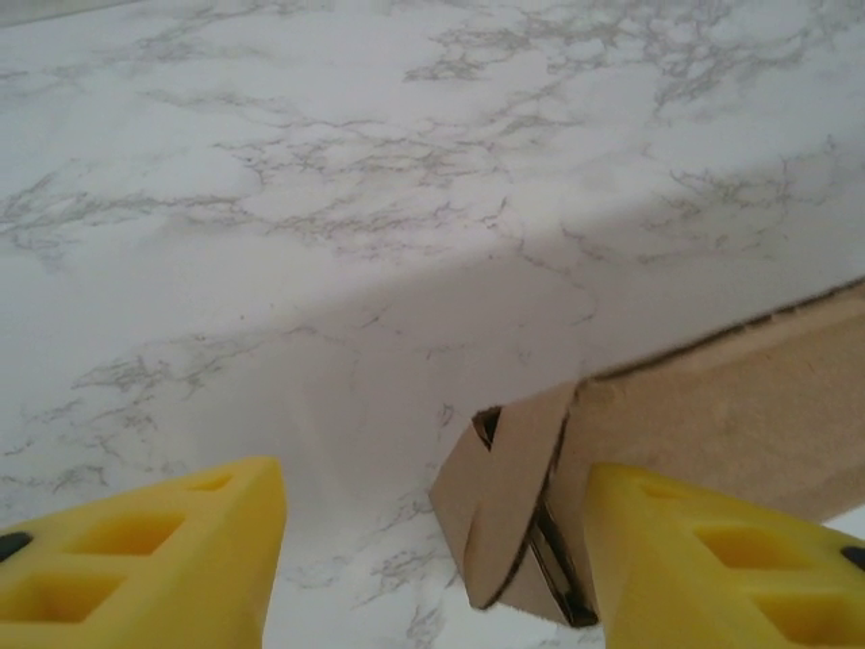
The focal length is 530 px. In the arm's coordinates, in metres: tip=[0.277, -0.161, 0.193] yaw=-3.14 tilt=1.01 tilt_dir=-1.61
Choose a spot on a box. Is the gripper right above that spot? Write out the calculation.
Box: at (749, 413)
Spot straight below the gripper: (410, 562)
Gap right in the image: about 0.078 m
Gap up in the image: about 0.025 m
Image right, in the arm's axes = (cos(yaw), sin(yaw)) = (cos(-3.14), sin(-3.14)) = (-1.000, -0.002)
Image up, in the arm's axes = (-sin(yaw), cos(yaw)) = (0.002, -1.000)
Move = gap right * image right + gap up * image up = 0.078 * (-1.000, -0.002) + 0.025 * (0.002, -1.000) = (-0.078, -0.025) m
Goal = tip + move = (0.277, -0.161) + (-0.078, -0.025) = (0.199, -0.186) m
Distance to move = sqrt((-0.078)^2 + (-0.025)^2) = 0.082 m
Lined up (within 0.02 m)? 0.082 >= 0.02, so no
